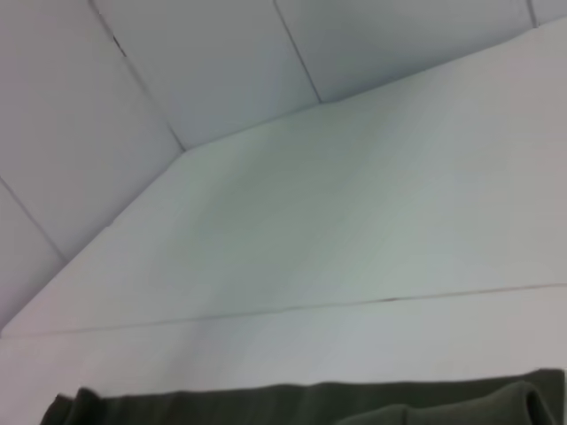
which one is more distant the point at x=237, y=172 or the point at x=525, y=379
Answer: point at x=237, y=172
In terms of distance from the camera, does the point at x=528, y=307 exceed the point at x=146, y=181?
Answer: No.
The point at x=193, y=158 — depth, in inches? Number only.
Answer: 46.2
does the point at x=85, y=306 sit closer to the lens than the point at x=508, y=359 does
Answer: No.
Distance, the point at x=528, y=307 to the point at x=237, y=172, in inches? Number only.
Answer: 25.3
Give me the direct distance from the point at x=193, y=158 to the point at x=508, y=359. Give it in inches. Number only.
Answer: 36.1
